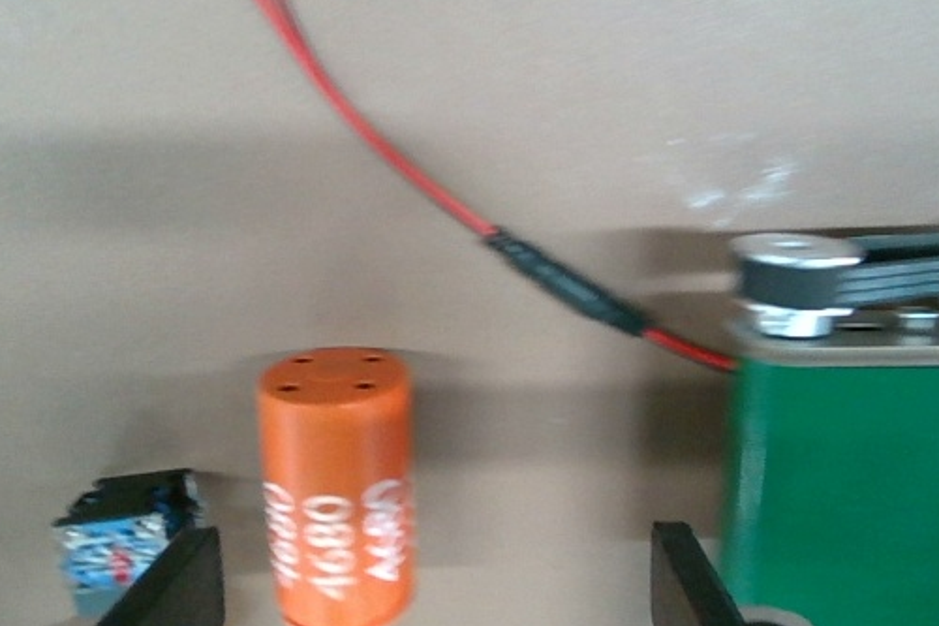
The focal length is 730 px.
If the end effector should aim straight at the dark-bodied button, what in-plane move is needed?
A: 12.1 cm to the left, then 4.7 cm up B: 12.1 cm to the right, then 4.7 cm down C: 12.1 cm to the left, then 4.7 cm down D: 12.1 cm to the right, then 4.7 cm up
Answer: D
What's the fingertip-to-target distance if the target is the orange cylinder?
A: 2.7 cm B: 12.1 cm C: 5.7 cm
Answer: C
